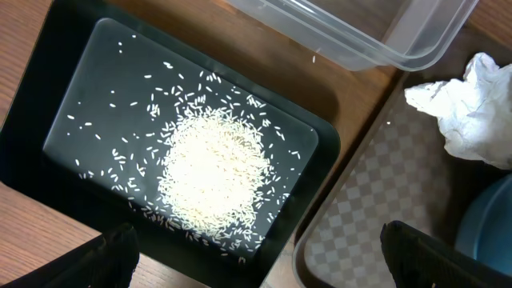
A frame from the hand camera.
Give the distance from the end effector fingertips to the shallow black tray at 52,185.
258 mm, roughly.
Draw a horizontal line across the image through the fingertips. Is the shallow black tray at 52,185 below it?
No.
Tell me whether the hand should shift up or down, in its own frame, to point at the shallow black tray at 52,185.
It's down.
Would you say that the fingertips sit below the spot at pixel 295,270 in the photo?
No.
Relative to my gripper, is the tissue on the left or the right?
For the tissue, it's right.
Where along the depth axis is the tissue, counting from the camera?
About 245 mm from the camera.
